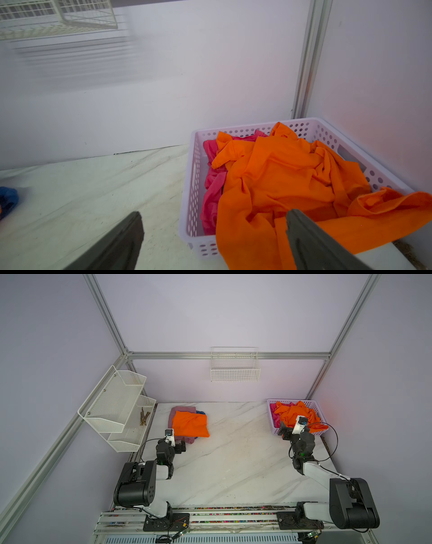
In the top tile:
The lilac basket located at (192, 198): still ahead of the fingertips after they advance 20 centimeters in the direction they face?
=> Nope
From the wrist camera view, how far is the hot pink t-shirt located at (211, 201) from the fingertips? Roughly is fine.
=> 18 centimeters
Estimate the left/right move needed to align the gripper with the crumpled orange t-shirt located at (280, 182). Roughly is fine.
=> 12 centimeters right
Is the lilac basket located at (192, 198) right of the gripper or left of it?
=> Left
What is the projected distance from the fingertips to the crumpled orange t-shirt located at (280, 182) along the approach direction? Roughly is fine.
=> 15 centimeters
